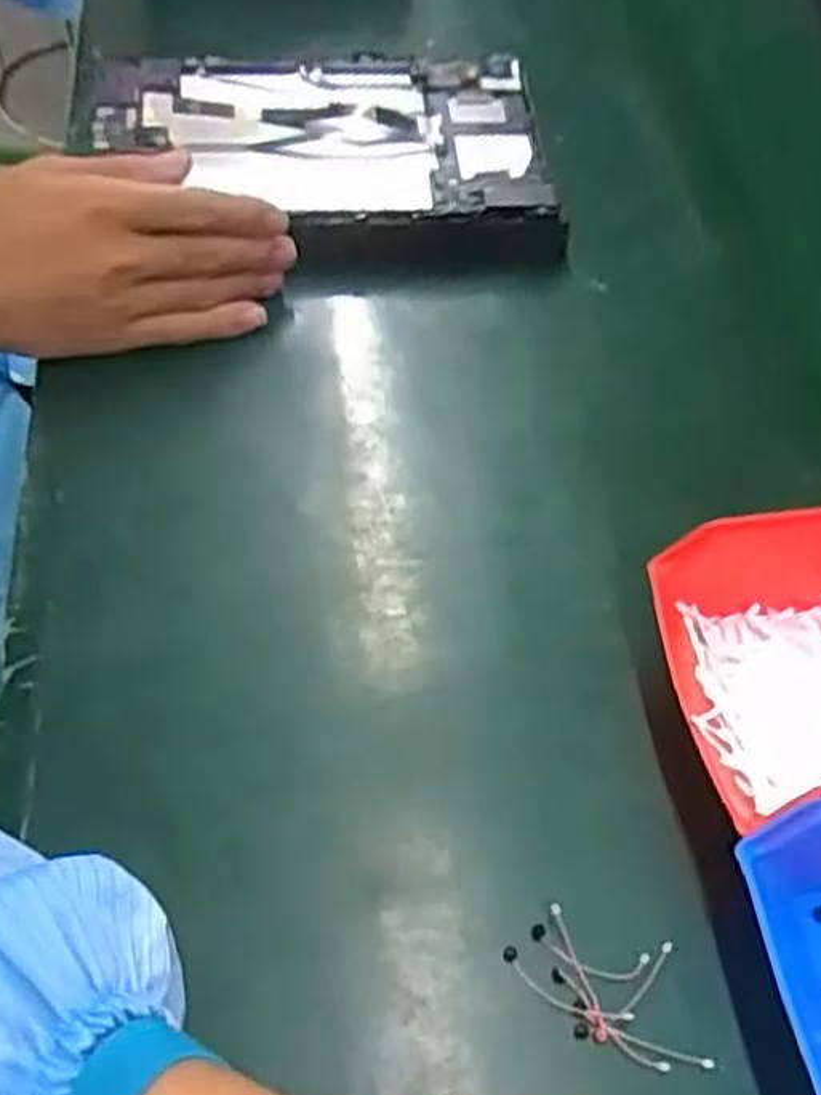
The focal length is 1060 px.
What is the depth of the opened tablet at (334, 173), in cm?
58.2
